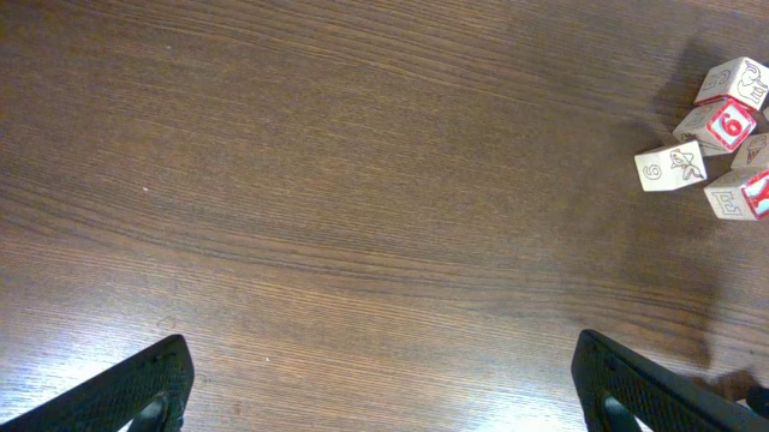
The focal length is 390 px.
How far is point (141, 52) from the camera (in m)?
0.292
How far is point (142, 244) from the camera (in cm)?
29.4
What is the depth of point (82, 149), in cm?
29.0
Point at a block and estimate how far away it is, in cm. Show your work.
Location: (671, 167)
Opposite edges: (665, 147), (675, 189)
Apparent size = √((675 − 665)² + (189 − 147)²) = 43 px
True size ≈ 3.2 cm
Distance = focal length × true size ÷ apparent size = 390 × 3.2 ÷ 43 = 29.0 cm
